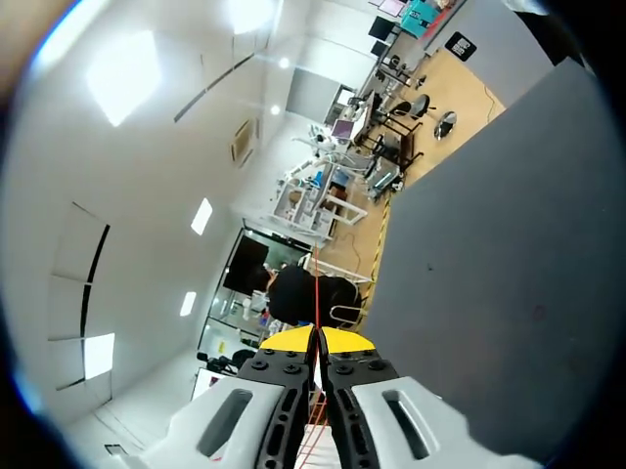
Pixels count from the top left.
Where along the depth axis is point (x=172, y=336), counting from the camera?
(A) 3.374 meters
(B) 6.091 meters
A
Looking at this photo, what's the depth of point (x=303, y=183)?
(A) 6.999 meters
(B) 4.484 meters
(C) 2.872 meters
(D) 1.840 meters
C
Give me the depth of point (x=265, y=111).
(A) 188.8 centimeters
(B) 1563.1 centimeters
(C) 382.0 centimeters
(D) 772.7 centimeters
C
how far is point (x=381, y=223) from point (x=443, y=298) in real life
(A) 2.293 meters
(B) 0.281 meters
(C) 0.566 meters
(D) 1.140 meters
A
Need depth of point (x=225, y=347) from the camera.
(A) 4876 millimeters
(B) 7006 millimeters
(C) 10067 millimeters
A
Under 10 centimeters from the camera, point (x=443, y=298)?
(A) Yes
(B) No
B
